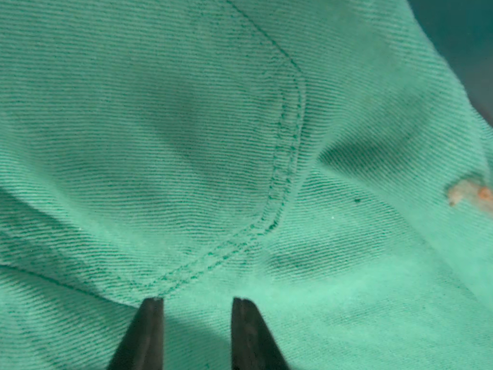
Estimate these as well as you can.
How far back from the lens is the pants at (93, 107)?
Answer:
In camera coordinates, the pants at (93, 107) has a depth of 115 millimetres.
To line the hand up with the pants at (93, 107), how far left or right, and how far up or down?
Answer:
Getting the TCP in line with the pants at (93, 107) takes 39 millimetres to the left and 46 millimetres up.
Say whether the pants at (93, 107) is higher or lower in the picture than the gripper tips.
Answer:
The pants at (93, 107) is higher in the picture.
